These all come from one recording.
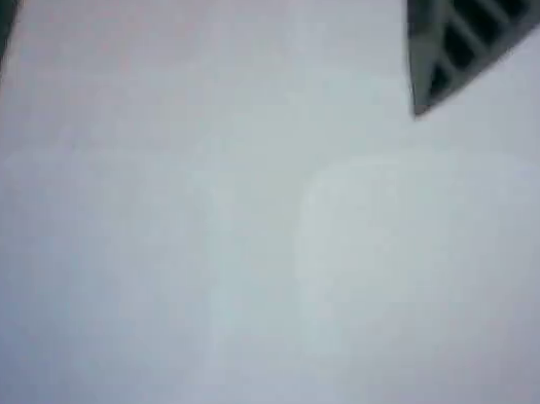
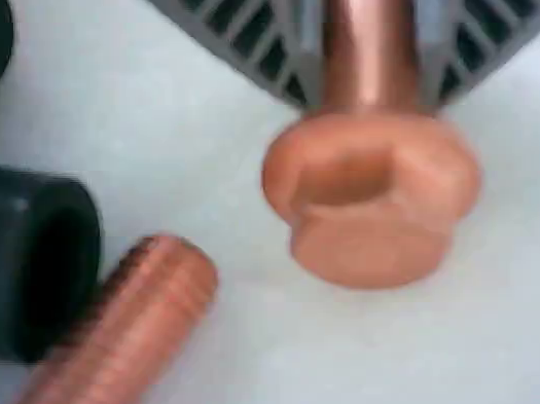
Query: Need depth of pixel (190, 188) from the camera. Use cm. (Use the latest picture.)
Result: Roughly 13.0cm
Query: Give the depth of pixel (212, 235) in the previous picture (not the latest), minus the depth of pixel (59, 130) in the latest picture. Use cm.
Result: 9.0cm
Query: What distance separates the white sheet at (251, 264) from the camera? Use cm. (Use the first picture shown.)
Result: Roughly 21.6cm
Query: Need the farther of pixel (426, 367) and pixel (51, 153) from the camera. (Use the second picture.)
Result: Pixel (426, 367)
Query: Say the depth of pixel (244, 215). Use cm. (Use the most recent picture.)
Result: Roughly 13.3cm
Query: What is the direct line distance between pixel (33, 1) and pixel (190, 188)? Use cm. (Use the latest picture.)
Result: Roughly 6.0cm
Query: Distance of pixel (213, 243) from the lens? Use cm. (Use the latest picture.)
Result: Roughly 13.7cm
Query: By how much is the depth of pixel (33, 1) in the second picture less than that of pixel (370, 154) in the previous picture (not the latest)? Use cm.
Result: 9.6cm
